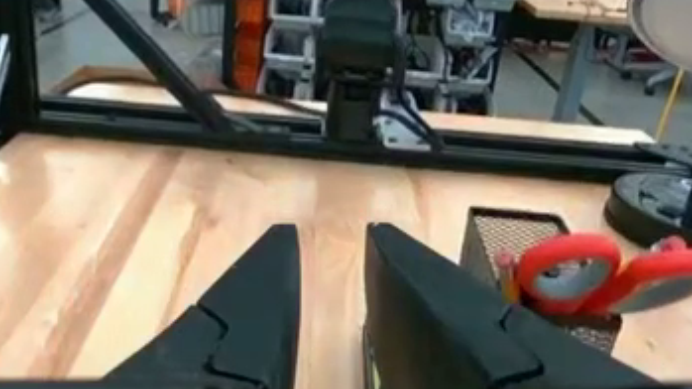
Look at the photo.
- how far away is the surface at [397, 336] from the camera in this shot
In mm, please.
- Approximately 88 millimetres
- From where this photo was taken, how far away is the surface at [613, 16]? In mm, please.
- Approximately 2233 millimetres
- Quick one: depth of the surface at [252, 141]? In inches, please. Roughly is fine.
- Approximately 26 inches
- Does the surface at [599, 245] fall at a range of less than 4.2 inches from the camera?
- Nope
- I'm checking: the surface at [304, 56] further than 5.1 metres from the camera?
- Nope
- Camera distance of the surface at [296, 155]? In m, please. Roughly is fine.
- Approximately 0.66 metres
